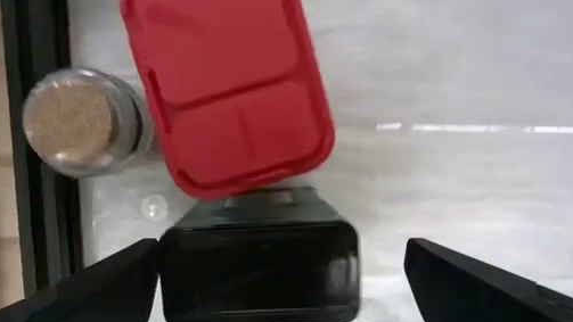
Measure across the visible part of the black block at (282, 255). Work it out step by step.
Actual size ~ 5.6 cm
Opposite edges: (157, 261), (358, 252)
Apparent size = sqrt((358 - 157)**2 + (261 - 252)**2) = 201 px
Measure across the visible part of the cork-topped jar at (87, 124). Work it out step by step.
Actual size ~ 4.0 cm
Opposite edges: (68, 68), (104, 175)
Apparent size = sqrt((104 - 68)**2 + (175 - 68)**2) = 113 px
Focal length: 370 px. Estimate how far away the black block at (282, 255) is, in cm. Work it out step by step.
Depth = focal length * actual size / apparent size = 370 * 5.6 / 201 = 10.3 cm
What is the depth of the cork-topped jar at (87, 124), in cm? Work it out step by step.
Depth = focal length * actual size / apparent size = 370 * 4.0 / 113 = 13.1 cm
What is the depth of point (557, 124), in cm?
17.6
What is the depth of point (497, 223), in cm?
18.3
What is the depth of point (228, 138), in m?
0.103
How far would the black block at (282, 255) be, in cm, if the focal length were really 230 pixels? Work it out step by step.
Depth = focal length * actual size / apparent size = 230 * 5.6 / 201 = 6.4 cm
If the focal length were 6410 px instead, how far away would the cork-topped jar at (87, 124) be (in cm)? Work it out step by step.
Depth = focal length * actual size / apparent size = 6410 * 4.0 / 113 = 226.9 cm
